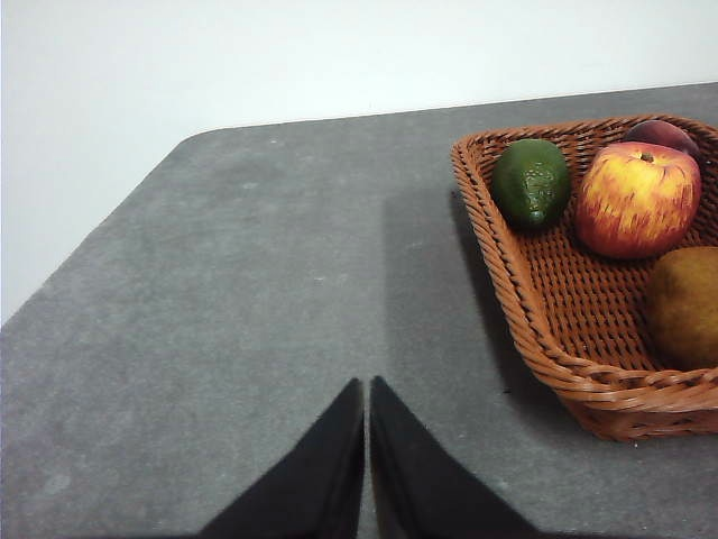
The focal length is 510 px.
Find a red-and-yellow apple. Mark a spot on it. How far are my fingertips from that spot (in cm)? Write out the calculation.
Where the fingertips would meet: pixel (371, 392), depth ≈ 12.3 cm
Red-and-yellow apple: pixel (640, 191), depth ≈ 29.7 cm
Forward = object depth − fingertip depth = 29.7 − 12.3 = 17.4 cm
Right of the fingertips ≈ 15.7 cm
Down from the fingertips ≈ -7.5 cm
Total distance = √(forward² + right² + down²) = √(17.4² + 15.7² + (-7.5)²) = 24.6 cm
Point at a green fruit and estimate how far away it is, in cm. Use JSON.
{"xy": [530, 179], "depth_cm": 35.1}
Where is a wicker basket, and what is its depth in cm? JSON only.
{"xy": [572, 302], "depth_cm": 30.8}
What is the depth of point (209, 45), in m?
0.650
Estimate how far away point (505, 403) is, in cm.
26.0
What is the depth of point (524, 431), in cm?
24.5
